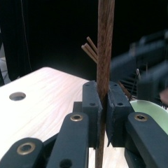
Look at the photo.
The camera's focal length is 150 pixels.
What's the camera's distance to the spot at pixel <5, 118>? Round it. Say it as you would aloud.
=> Forty centimetres.
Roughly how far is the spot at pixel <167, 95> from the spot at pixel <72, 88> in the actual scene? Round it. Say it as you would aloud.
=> Forty centimetres.
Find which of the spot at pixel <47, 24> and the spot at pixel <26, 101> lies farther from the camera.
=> The spot at pixel <47, 24>.
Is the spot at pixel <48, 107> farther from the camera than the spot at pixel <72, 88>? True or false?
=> False.
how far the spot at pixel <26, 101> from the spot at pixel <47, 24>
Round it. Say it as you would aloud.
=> One hundred three centimetres.
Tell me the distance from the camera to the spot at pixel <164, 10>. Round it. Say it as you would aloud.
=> Eighty-three centimetres.
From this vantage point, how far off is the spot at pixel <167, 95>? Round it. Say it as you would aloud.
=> Twenty-one centimetres.
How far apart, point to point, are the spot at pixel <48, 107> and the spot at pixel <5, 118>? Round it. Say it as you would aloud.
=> Twelve centimetres.
